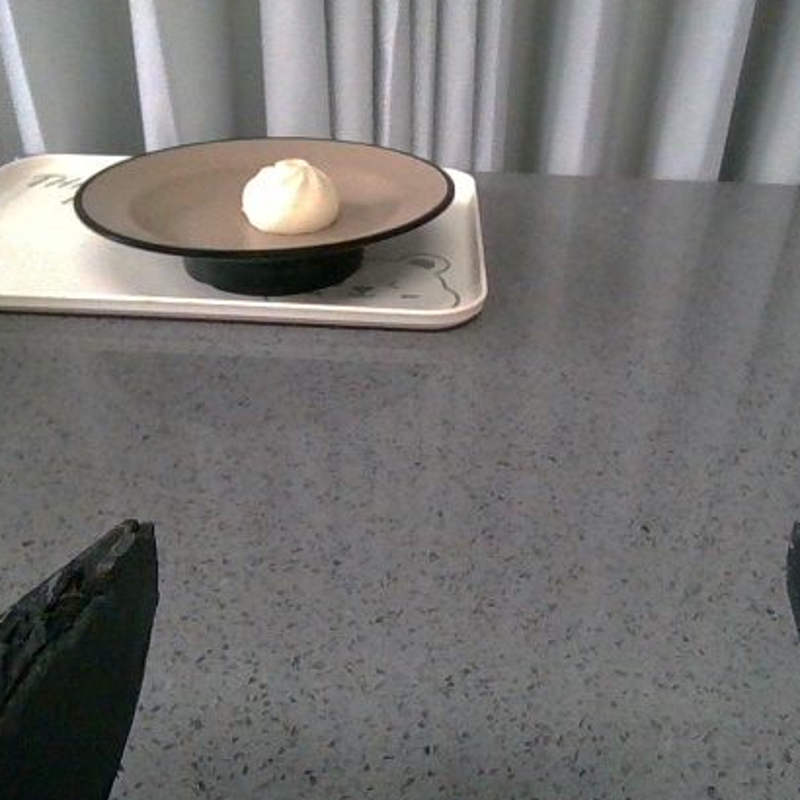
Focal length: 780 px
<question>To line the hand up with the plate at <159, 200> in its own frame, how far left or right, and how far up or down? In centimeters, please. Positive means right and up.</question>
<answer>(-15.8, -8.3)</answer>
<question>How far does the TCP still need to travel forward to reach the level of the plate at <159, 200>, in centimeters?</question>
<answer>40.3</answer>
